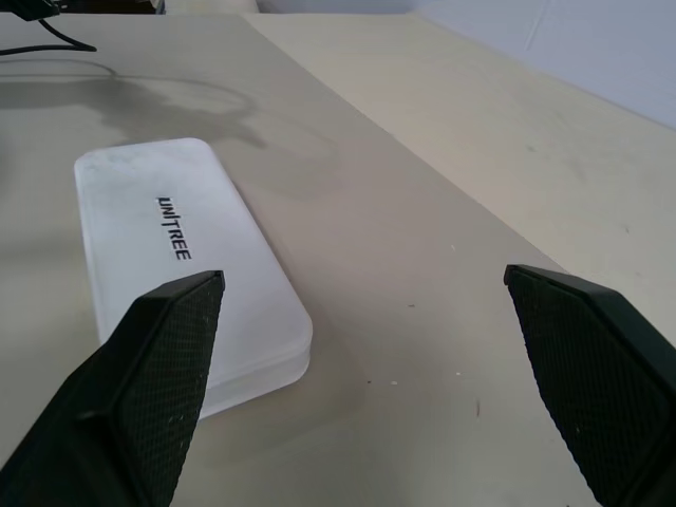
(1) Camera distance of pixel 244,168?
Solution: Approx. 0.320 metres.
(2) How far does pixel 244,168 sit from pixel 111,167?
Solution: Approx. 0.094 metres.
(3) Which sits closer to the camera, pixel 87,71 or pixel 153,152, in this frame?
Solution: Pixel 153,152.
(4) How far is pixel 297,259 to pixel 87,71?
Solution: Approx. 0.330 metres.
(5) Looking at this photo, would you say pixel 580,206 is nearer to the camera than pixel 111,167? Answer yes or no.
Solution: No.
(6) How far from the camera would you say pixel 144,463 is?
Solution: Approx. 0.061 metres.
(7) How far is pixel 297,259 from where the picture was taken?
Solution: Approx. 0.254 metres.
